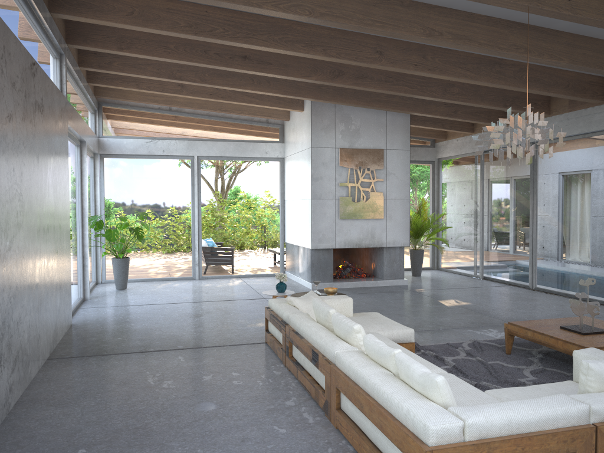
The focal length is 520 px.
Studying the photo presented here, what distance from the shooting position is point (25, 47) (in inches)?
201

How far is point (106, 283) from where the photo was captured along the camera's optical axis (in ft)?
35.6

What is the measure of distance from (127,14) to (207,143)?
530 centimetres

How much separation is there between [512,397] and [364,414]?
1.03 m

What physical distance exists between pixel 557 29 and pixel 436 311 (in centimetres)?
408

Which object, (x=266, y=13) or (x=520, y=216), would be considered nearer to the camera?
(x=266, y=13)

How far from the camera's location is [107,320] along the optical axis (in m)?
7.26

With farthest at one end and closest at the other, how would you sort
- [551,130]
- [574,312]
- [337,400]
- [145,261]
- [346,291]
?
[145,261] > [346,291] > [574,312] > [551,130] > [337,400]

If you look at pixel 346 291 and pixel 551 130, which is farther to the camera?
pixel 346 291

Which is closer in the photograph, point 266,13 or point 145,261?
point 266,13

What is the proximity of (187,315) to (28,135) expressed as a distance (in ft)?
11.9

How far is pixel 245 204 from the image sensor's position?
11664mm

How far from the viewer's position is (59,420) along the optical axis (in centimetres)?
385

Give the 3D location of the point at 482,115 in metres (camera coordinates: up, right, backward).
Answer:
(2.13, 3.48, -10.07)

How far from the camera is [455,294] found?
9.33m

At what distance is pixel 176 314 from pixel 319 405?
415 cm

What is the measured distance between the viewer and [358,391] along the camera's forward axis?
326cm

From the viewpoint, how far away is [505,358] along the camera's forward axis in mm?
5338

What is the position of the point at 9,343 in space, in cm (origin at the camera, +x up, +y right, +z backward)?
(-90, -226, -404)

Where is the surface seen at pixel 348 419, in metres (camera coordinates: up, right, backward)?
(-1.29, 0.31, -3.51)

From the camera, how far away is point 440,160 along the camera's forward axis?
12.7m

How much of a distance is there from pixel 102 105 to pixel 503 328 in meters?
8.71

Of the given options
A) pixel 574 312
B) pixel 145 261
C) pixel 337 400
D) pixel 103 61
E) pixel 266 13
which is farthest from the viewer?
pixel 145 261
